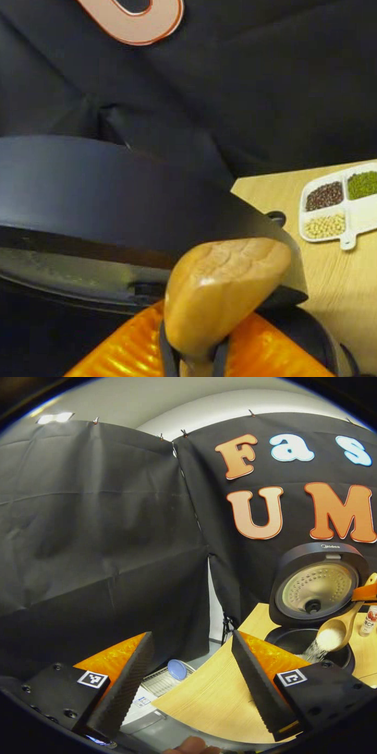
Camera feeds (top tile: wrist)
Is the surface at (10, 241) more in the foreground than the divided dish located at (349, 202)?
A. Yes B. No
A
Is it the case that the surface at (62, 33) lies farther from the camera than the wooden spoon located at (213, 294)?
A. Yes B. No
A
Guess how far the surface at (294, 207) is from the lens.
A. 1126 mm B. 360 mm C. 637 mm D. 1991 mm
C
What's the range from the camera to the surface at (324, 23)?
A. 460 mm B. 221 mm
A
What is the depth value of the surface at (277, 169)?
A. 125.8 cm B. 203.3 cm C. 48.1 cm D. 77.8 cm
D
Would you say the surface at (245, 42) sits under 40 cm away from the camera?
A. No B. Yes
A
